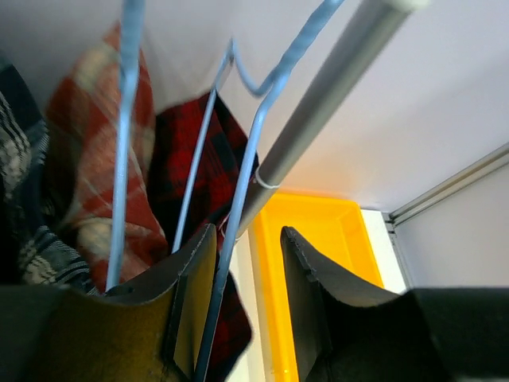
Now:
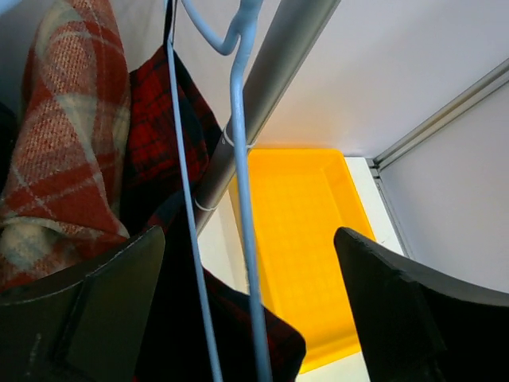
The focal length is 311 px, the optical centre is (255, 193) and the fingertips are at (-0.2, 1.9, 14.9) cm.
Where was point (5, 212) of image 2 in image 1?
[83, 214]
